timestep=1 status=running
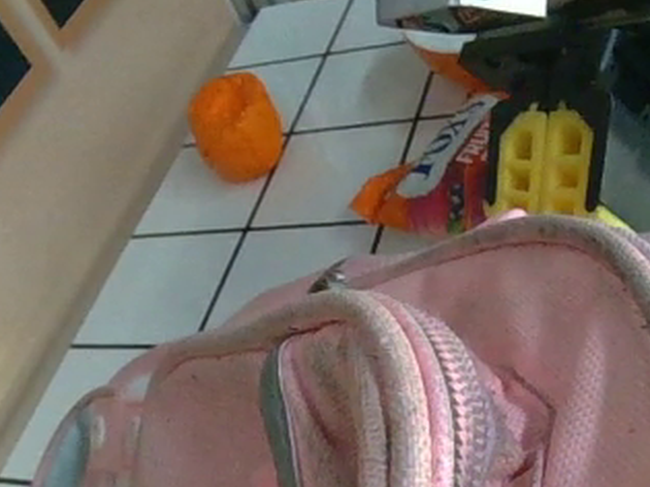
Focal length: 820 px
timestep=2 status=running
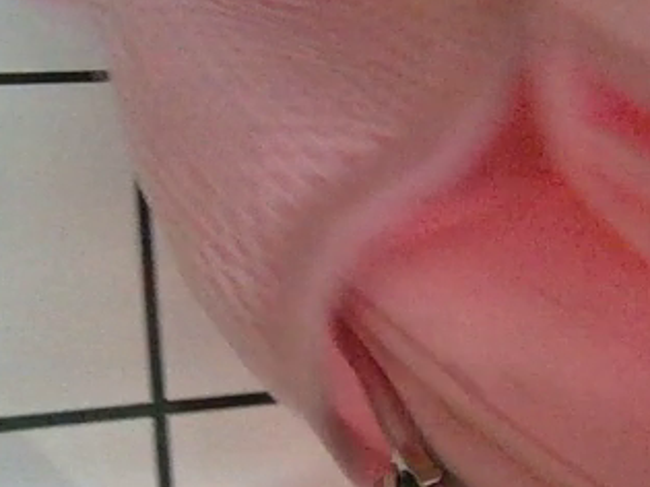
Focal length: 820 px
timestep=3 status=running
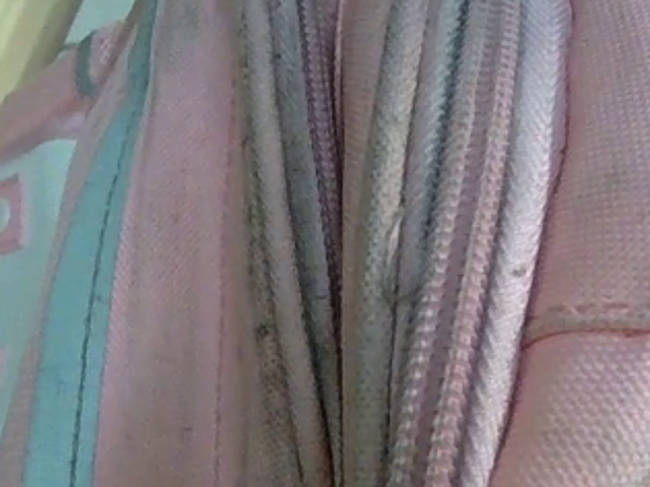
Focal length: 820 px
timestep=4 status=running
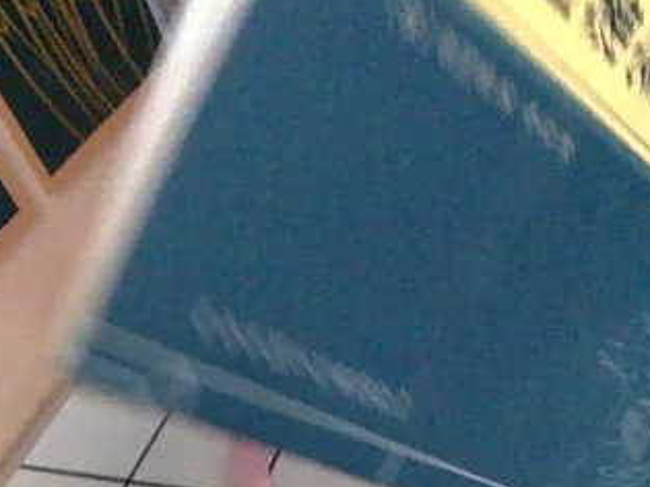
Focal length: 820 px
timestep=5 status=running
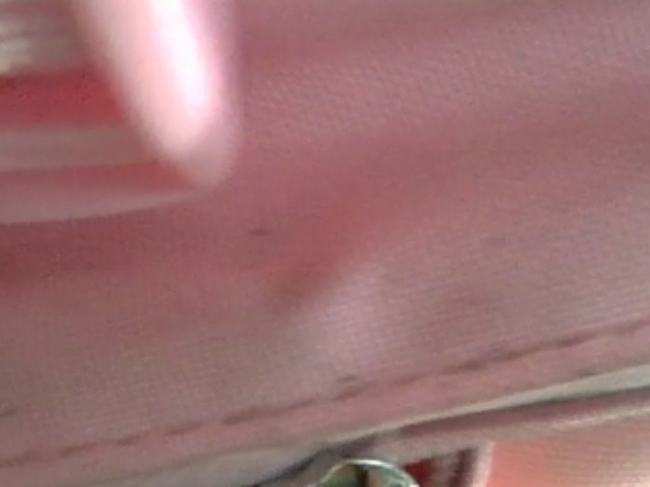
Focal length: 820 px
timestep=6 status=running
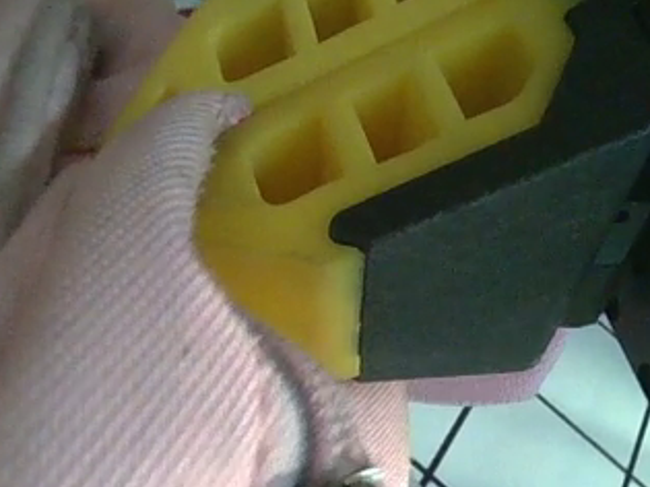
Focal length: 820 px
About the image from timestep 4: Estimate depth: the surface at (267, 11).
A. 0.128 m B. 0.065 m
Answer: A
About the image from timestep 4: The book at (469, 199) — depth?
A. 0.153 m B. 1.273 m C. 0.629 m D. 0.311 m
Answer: A
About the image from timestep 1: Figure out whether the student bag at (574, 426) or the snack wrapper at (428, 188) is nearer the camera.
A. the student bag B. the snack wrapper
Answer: A
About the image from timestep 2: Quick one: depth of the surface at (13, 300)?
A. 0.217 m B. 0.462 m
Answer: A
